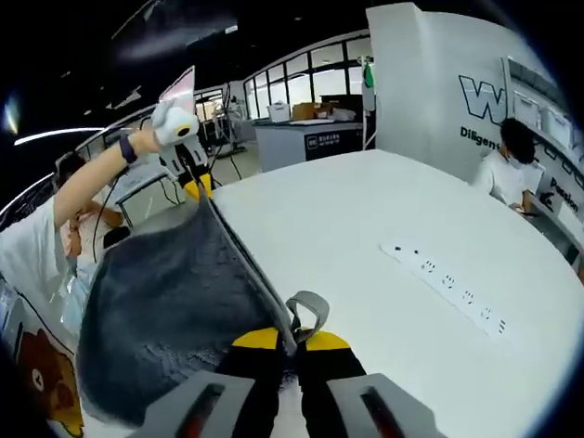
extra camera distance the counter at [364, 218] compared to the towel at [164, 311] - 18.7 centimeters
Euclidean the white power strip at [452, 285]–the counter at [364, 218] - 21.4 centimeters
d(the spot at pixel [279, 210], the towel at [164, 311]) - 30.2 centimeters
